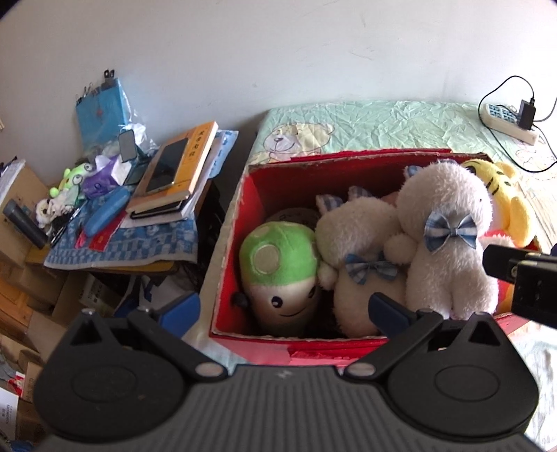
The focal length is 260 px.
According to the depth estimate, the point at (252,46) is 20.5 in from the camera.
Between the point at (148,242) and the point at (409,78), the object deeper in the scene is the point at (409,78).
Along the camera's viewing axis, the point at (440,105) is 21.4 in out.
